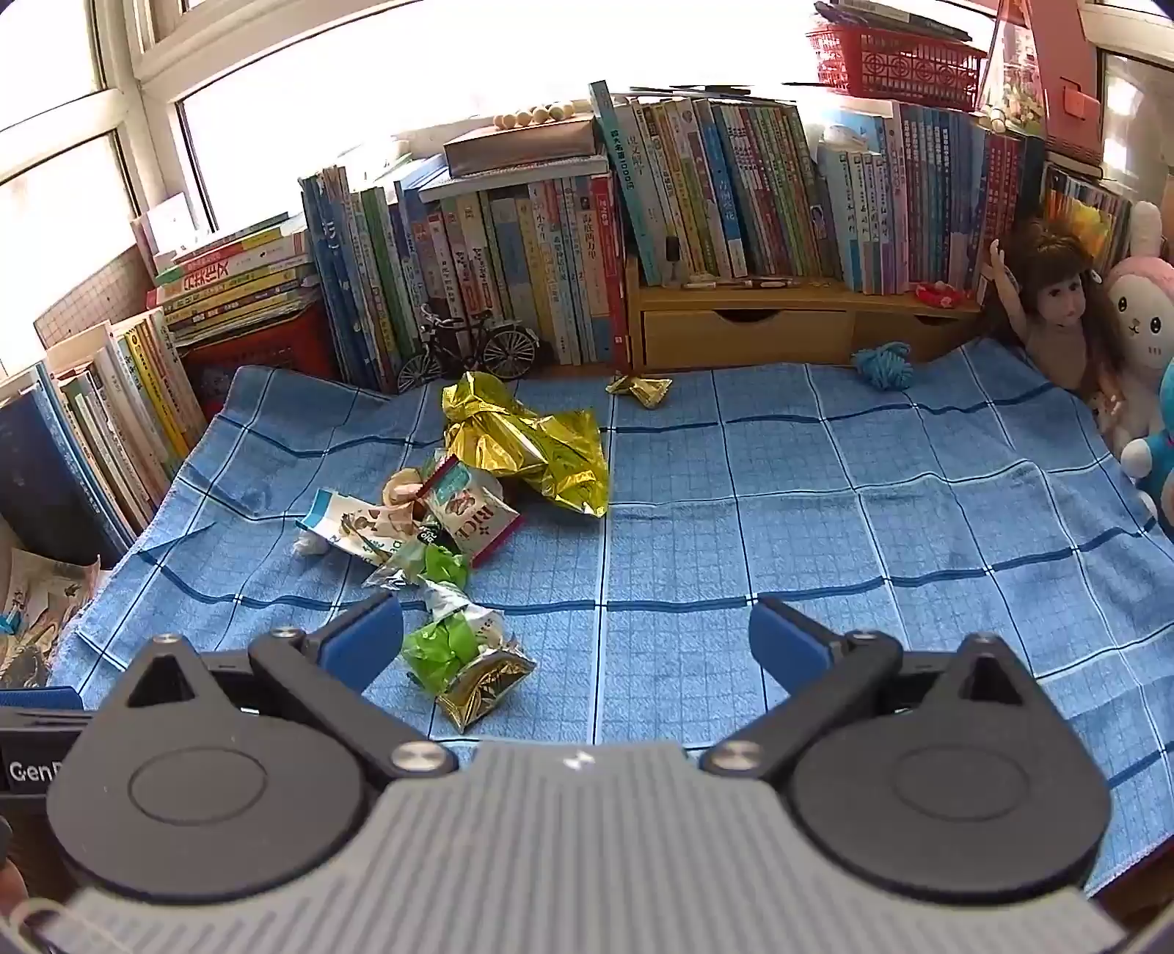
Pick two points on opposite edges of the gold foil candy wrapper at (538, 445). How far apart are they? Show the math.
Actual size ~ 15.2 cm
Edges: (443, 411), (608, 470)
Apparent size = sqrt((608 - 443)**2 + (470 - 411)**2) = 175 px
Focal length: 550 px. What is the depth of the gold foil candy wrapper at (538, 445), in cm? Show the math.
Distance = focal length * actual size / apparent size = 550 * 15.2 / 175 = 47.8 cm
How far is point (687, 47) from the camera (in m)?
0.563
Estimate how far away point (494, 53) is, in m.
0.588
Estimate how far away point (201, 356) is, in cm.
57.8
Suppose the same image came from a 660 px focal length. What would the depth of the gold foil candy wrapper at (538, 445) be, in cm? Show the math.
Distance = focal length * actual size / apparent size = 660 * 15.2 / 175 = 57.3 cm
